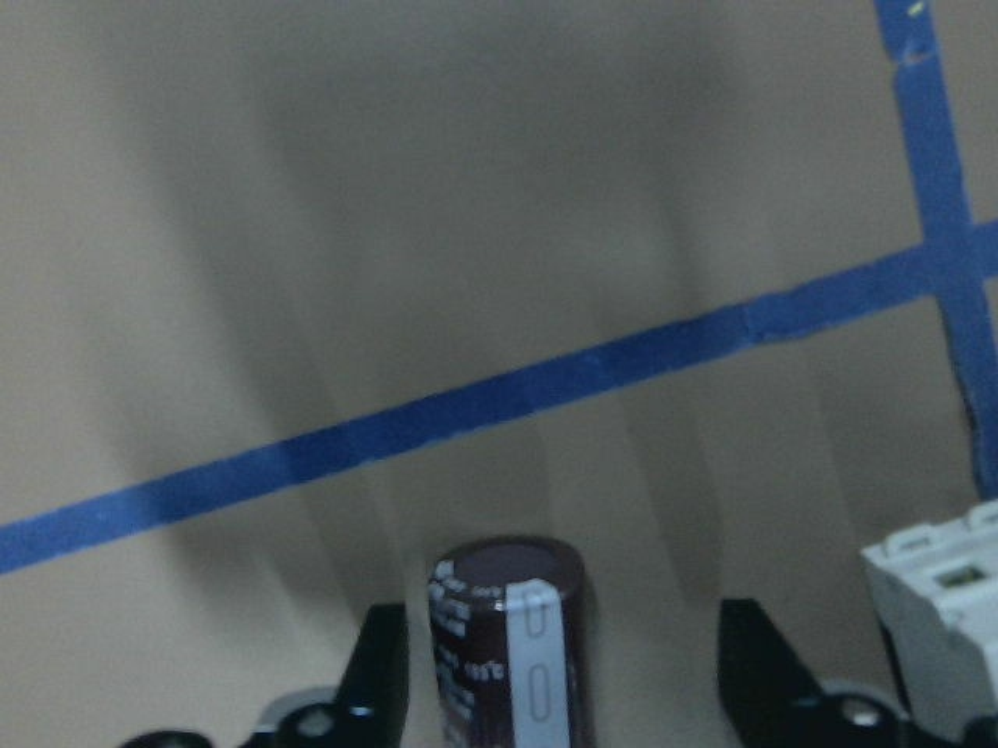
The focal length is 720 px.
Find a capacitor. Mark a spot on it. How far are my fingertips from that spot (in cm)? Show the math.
Where the fingertips would meet: at (559, 635), depth ≈ 16.0 cm
Capacitor: at (507, 596), depth ≈ 13.1 cm
Ahead = object depth - fingertip depth = 13.1 - 16.0 = -2.9 cm
Right of the fingertips ≈ -1.2 cm
Down from the fingertips ≈ -1.8 cm
Straight-line distance = √(ahead² + right² + down²) = √((-2.9)² + (-1.2)² + (-1.8)²) = 3.6 cm
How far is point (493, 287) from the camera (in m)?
0.149
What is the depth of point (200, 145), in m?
0.143
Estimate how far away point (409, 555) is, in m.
0.158
